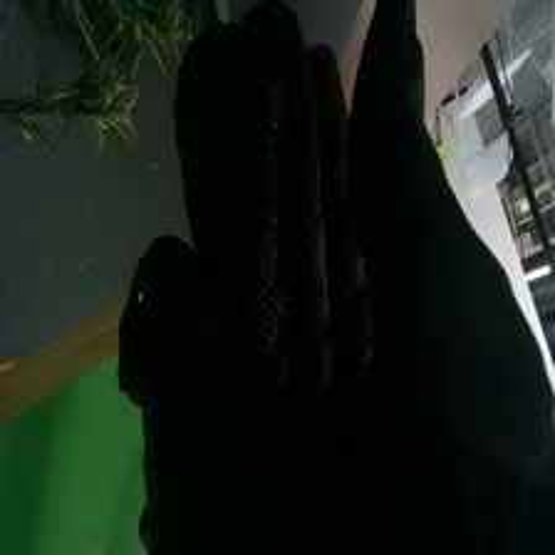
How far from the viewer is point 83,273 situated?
0.22 metres

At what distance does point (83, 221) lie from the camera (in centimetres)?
18.2

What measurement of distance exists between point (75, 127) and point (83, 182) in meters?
0.03

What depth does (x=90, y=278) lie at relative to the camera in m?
0.23

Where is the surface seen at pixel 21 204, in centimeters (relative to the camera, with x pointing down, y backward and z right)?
(-2.2, -14.9, -13.9)

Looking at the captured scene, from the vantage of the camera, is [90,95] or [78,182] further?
[78,182]

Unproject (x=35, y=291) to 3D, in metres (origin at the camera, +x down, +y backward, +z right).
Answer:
(0.006, -0.205, -0.180)

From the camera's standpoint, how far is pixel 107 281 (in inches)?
9.80

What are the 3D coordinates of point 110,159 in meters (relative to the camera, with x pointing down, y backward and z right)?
(-0.038, -0.160, -0.098)

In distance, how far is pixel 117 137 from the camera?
151 millimetres

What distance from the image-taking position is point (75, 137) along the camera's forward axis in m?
0.14

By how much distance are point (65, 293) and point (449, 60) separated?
1.342 feet

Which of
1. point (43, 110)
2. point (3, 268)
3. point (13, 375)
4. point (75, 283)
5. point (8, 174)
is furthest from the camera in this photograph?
point (13, 375)

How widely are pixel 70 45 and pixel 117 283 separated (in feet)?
0.57

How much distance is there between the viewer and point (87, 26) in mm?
108

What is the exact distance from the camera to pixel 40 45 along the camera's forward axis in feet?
0.35

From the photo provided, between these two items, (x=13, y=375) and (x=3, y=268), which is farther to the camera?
(x=13, y=375)

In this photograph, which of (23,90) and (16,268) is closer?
(23,90)

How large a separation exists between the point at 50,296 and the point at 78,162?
0.357 feet

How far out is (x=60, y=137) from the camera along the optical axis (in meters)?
0.14

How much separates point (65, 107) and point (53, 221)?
0.08 meters

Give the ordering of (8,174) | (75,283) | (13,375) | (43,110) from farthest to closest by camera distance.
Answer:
(13,375) > (75,283) > (8,174) > (43,110)

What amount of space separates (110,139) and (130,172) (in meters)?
0.02
